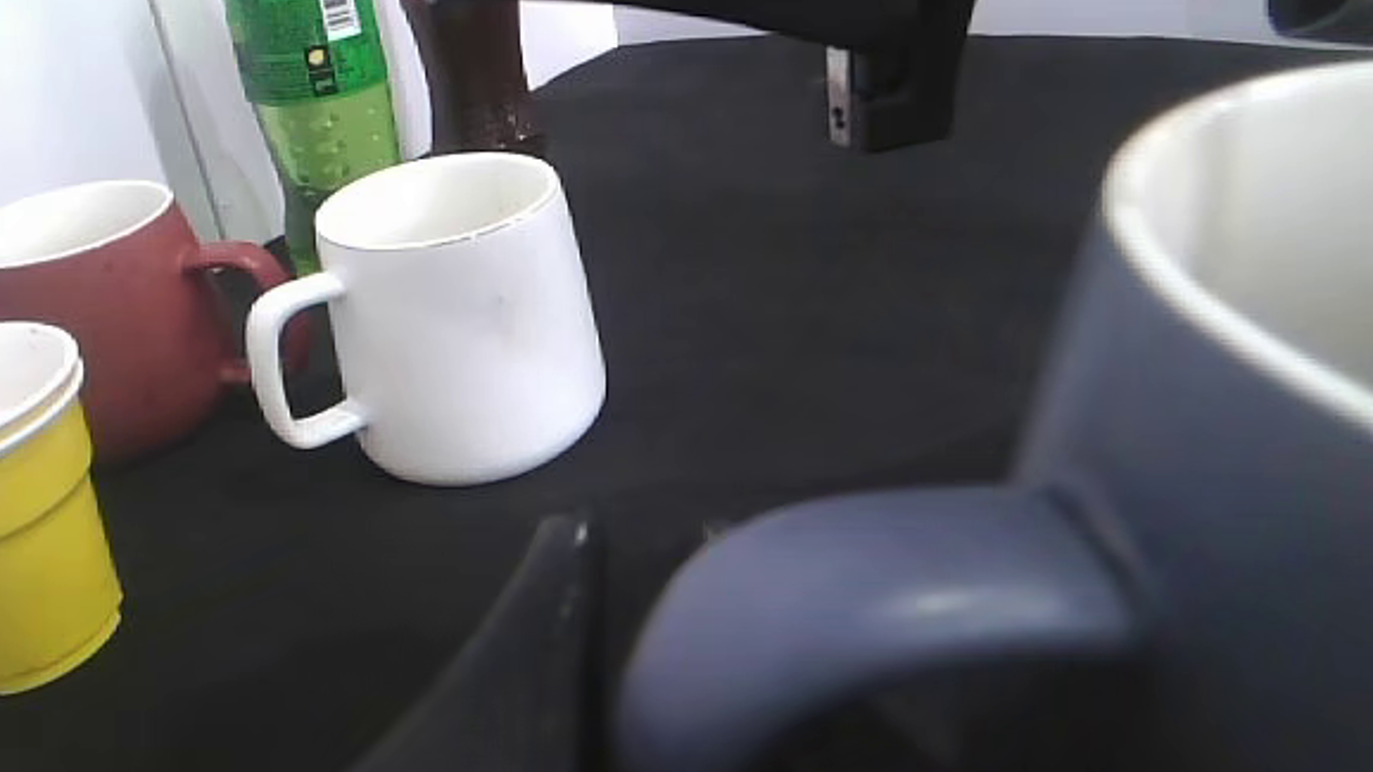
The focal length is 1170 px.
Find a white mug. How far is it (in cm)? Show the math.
Location: (457, 321)
Endpoints: (251, 361), (588, 294)
Size in pixels = √((588 - 251)² + (361 - 294)²) = 344 px
Real size ≈ 11.1 cm
Depth = focal length × real size / size in pixels = 1170 × 11.1 / 344 = 37.8 cm
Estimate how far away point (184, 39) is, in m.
0.560
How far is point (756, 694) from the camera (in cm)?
7.2
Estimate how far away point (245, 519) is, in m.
0.379
